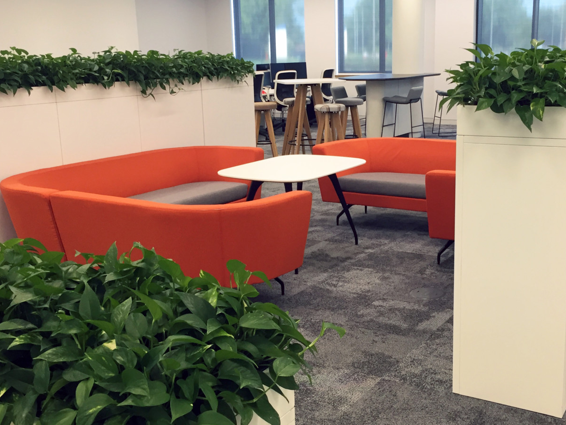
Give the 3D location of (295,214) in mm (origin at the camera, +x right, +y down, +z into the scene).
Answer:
(70, 11, 3522)

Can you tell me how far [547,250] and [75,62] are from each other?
347 cm

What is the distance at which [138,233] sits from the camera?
342 cm

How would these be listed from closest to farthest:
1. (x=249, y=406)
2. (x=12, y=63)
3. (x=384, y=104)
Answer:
(x=249, y=406), (x=12, y=63), (x=384, y=104)

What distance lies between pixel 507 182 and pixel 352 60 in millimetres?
11869

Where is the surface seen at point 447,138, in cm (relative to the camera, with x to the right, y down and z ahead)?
(262, -119, 1053)

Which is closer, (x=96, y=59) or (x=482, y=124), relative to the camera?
(x=482, y=124)

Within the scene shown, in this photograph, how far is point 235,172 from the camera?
4.58 meters

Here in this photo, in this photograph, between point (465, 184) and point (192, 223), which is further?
point (192, 223)

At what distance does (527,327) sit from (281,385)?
1580 millimetres

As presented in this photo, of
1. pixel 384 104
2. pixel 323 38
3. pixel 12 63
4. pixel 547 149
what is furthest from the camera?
pixel 323 38

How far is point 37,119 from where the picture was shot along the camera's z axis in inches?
173

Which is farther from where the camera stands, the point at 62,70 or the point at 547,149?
the point at 62,70

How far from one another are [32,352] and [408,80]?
8.97 meters

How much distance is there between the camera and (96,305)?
46.0 inches

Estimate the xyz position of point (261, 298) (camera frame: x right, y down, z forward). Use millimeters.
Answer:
(-121, 483, 3771)

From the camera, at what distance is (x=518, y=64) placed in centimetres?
218

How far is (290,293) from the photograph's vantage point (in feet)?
12.7

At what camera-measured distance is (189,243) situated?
10.9ft

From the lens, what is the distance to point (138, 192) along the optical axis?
4.94 m

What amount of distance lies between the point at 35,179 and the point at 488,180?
9.61ft

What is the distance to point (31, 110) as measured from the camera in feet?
14.2

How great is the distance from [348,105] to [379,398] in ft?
21.9
